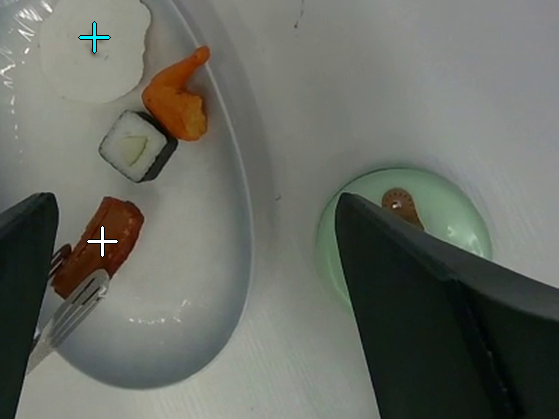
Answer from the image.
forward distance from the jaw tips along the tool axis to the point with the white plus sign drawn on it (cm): 9
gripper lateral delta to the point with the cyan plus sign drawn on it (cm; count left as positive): +7
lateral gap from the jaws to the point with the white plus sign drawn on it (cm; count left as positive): +6
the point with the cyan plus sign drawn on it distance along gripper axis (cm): 23
